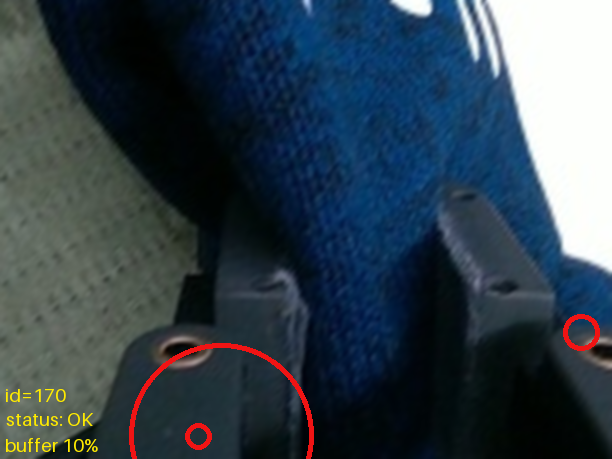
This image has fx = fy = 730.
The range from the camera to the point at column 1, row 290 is 36.6 cm.
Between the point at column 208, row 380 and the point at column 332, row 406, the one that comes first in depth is the point at column 208, row 380.
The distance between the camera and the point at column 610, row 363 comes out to 7.4 cm.
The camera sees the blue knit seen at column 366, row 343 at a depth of 8.9 cm.
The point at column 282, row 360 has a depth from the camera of 8.2 cm.
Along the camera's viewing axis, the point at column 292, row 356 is 8.3 cm out.
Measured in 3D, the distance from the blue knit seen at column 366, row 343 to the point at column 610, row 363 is 2.8 cm.
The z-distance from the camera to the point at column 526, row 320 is 8.0 cm.
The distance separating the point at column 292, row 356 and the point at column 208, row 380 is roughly 1.6 cm.
